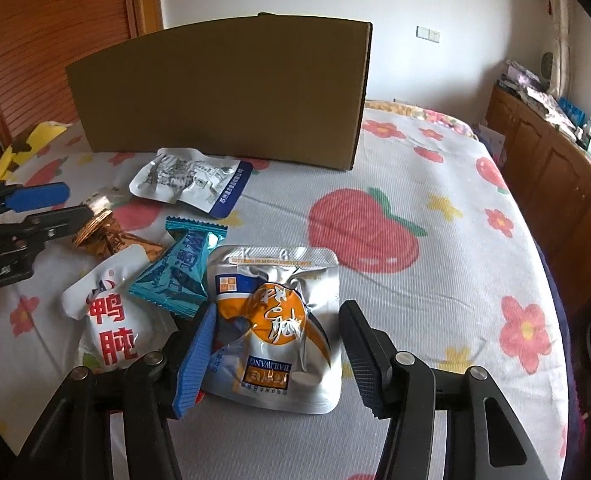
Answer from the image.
Operator: Please report how much more distance separates the camera from the bed near (434,195) than from the silver-and-orange pouch near (276,329). [mm] No need to be exact.
Robot: Behind the silver-and-orange pouch near (276,329), at a greater camera distance, sits the bed near (434,195), by 95mm.
Operator: Does the point at (302,37) sit beyond the 300mm mark from the camera?
Robot: No
Operator: Distance of the teal wrapper near (180,273) from the lens? [mm] No need to be exact.
Robot: The camera sees the teal wrapper near (180,273) at a depth of 119mm.
Operator: How far away from the viewer does the point at (196,341) sit? [mm] No need to be exact.
Robot: The point at (196,341) is at a depth of 82mm.
